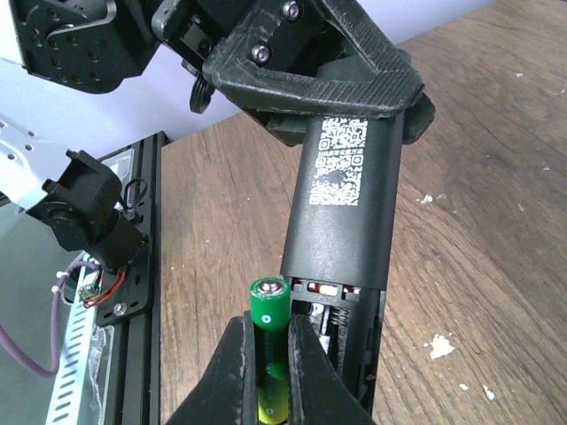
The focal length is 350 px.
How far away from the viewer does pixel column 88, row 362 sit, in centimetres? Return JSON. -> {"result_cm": 38.0}
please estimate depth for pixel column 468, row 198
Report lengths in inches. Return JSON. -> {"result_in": 14.3}
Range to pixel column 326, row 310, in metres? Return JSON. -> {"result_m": 0.113}
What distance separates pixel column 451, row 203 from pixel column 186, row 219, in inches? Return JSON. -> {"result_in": 13.3}
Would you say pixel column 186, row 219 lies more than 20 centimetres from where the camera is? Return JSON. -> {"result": true}
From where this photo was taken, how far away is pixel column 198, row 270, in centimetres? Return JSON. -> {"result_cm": 41.9}
